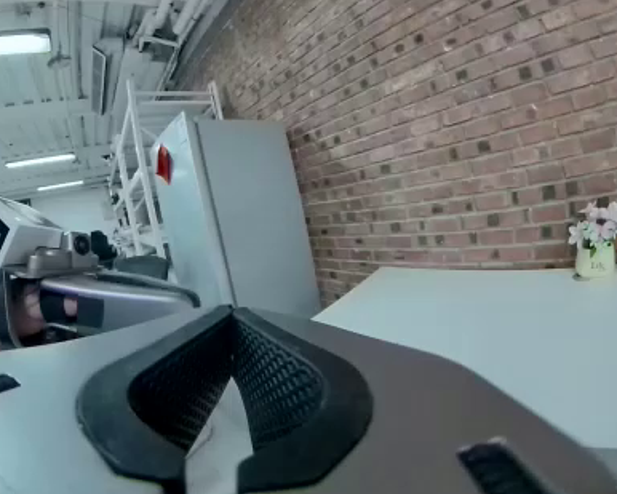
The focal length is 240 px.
Q: Estimate how far from the lens the point at <410, 69> is. Round it.
A: 74 cm
Q: Estimate how far from the lens the point at <184, 104> is. Round it.
A: 118 cm
Q: Estimate how far from the lens the point at <395, 77> is. Round it.
A: 78 cm
Q: Estimate how far from the lens the point at <395, 195> is. Round it.
A: 96 cm
